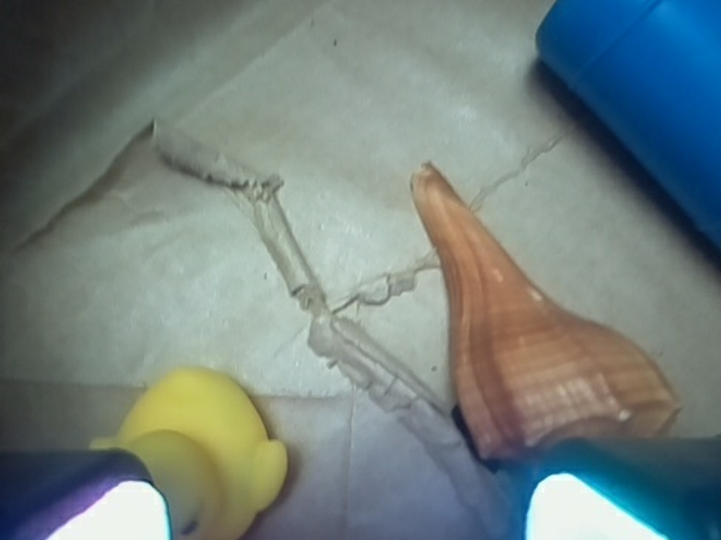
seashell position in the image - (533, 341)
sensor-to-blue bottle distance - 0.089 m
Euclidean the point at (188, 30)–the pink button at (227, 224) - No pink button in this image
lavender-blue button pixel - Not in frame
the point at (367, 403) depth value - 0.097 m
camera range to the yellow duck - 0.083 m
